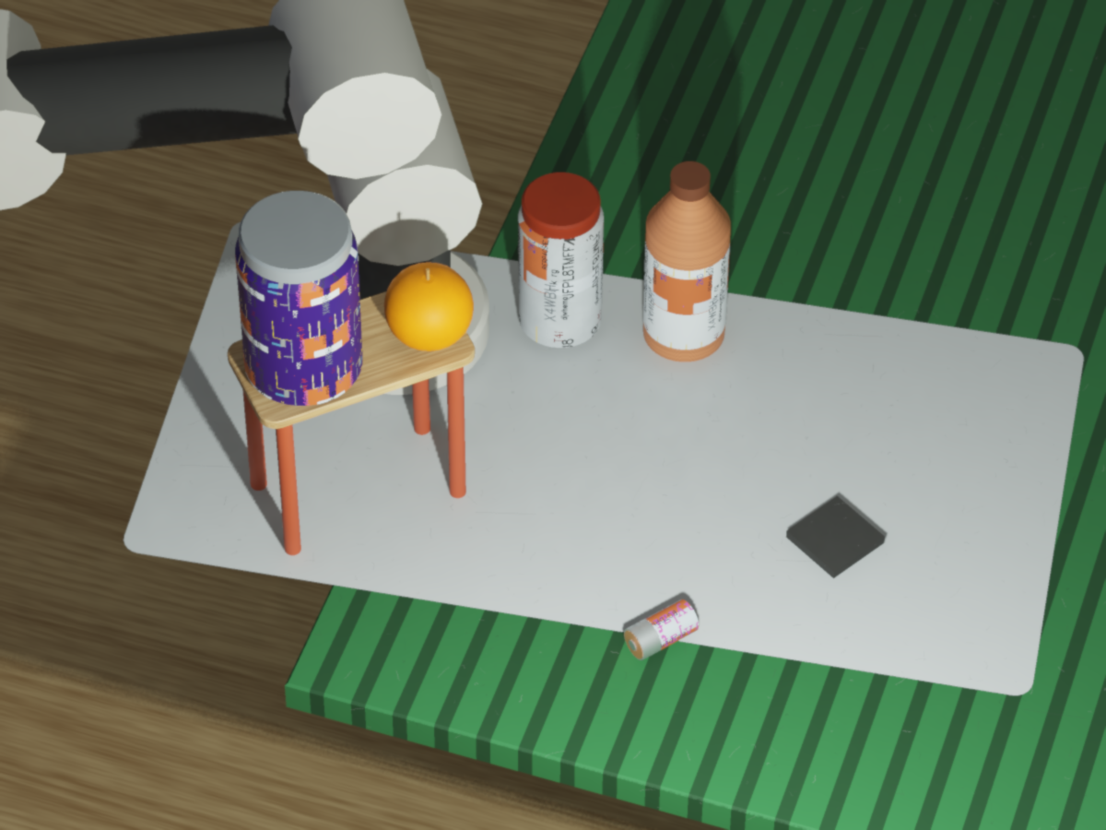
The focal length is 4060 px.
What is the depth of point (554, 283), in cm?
312.6
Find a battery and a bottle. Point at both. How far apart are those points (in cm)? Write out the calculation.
Battery: pixel (661, 629), depth ≈ 298.0 cm
Bottle: pixel (686, 268), depth ≈ 309.9 cm
Gap across the image ≈ 26.9 cm
Depth gap = 309.9 − 298.0 = 11.9 cm
Total distance = √(gap across the image² + depth gap²) = √(26.9² + 11.9²) = 29.4 cm
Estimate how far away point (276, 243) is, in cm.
284.5
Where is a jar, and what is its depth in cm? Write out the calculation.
Pixel: (299, 298)
Opposite edges: (292, 191), (304, 405)
Size in pixels = √((304 − 292)² + (405 − 191)²) = 214 px
Actual size ≈ 16.0 cm
Depth = focal length × actual size / size in pixels = 4060 × 16.0 / 214 = 303.6 cm
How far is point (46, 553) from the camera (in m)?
3.926
